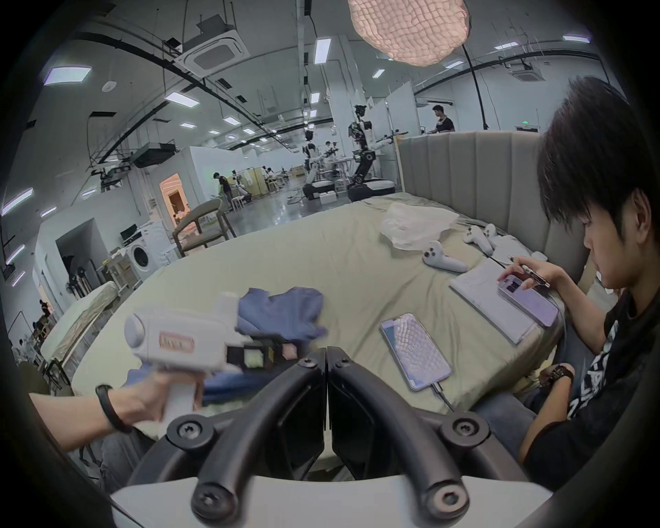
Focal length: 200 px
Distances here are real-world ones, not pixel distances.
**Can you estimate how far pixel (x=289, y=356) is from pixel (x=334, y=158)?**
4.30 m

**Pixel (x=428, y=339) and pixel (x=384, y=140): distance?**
2.72 m

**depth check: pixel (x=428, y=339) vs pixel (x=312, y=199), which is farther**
pixel (x=312, y=199)

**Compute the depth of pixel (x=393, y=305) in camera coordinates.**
0.40 m

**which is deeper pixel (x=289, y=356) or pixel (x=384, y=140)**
pixel (x=384, y=140)

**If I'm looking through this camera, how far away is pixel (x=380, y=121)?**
3.15 m

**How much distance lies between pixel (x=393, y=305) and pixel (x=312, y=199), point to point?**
4.16 m

